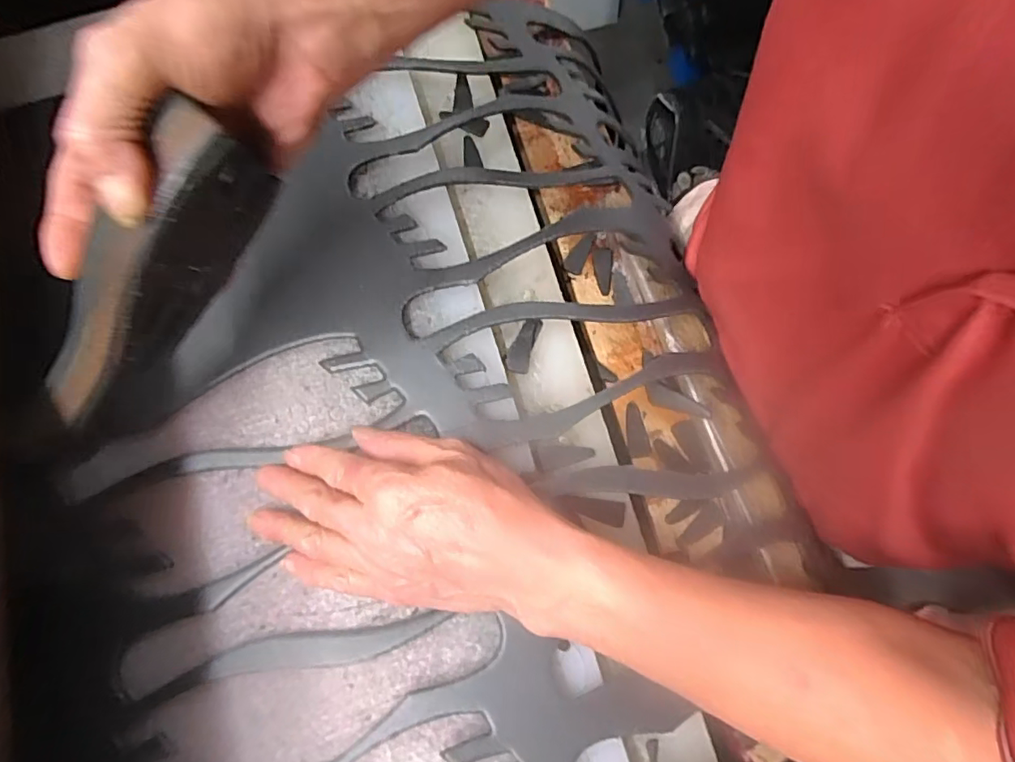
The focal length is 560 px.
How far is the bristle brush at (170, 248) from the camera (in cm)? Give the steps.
Edge pixels: (229, 128), (65, 429)
True size parallel to the image plane ≈ 15.7 cm
Size in pixels = √((229 − 65)² + (429 − 128)²) = 343 px
Distance from the camera = focal length × true size ÷ size in pixels = 560 × 15.7 ÷ 343 = 25.6 cm
